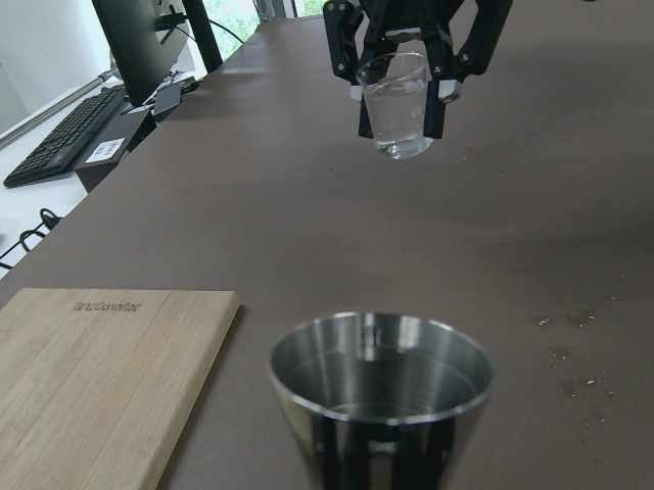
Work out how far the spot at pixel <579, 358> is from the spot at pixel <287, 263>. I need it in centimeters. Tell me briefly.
The 3D distance between the spot at pixel <579, 358> and the spot at pixel <287, 263> comes to 26cm.
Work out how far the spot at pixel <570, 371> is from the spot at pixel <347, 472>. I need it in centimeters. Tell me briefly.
The 3D distance between the spot at pixel <570, 371> and the spot at pixel <347, 472> comes to 28cm.
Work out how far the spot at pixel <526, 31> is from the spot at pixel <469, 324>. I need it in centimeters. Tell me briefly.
The 3D distance between the spot at pixel <526, 31> and the spot at pixel <469, 324> comes to 70cm.
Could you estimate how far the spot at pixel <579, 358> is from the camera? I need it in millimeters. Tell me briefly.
Relative to the camera, the spot at pixel <579, 358> sits at a depth of 322mm.
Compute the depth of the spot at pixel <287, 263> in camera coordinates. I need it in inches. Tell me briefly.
Along the camera's viewing axis, the spot at pixel <287, 263> is 18in out.
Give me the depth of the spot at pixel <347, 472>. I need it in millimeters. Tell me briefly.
The depth of the spot at pixel <347, 472> is 92mm.
